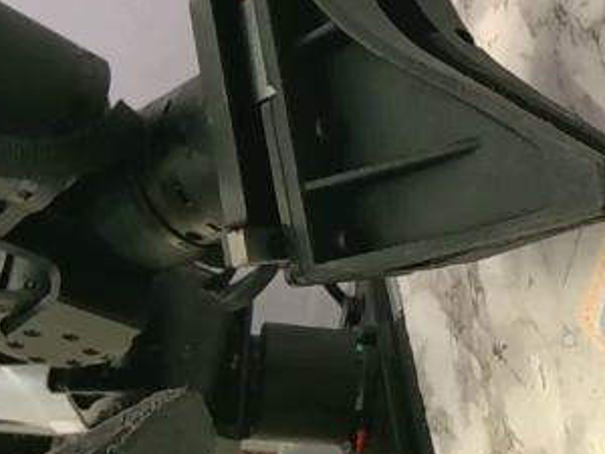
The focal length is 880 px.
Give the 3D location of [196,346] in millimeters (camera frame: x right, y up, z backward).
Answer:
(-47, -56, -421)

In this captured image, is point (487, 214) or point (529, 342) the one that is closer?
point (487, 214)

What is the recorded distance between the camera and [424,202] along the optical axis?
21.7 centimetres

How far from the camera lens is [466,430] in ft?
1.043

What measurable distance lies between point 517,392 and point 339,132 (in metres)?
0.104

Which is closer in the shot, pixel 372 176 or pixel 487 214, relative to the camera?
pixel 487 214

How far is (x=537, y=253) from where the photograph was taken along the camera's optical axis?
0.269 metres

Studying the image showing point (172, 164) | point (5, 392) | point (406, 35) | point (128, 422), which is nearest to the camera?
point (128, 422)

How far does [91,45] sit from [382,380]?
1.208 feet

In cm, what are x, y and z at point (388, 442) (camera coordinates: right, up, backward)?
(4.0, -10.1, -40.6)

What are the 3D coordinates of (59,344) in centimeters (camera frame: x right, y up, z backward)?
(-9.0, -4.5, -35.4)

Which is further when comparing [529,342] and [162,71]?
[162,71]

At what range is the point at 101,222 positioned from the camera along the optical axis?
0.322 meters

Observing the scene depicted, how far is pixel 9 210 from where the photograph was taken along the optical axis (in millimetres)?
310

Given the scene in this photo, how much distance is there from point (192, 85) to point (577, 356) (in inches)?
5.50

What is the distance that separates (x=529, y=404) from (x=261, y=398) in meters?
0.204

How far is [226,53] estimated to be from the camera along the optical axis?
9.64 inches

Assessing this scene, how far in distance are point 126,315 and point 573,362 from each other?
17.5 centimetres

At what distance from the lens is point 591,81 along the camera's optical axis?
24.6 cm

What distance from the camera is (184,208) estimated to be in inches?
11.34

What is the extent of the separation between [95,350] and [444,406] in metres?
0.138

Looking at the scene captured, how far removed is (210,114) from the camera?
24.7cm

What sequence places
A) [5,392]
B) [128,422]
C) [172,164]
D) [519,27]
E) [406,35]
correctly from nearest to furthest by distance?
[128,422] → [406,35] → [172,164] → [519,27] → [5,392]
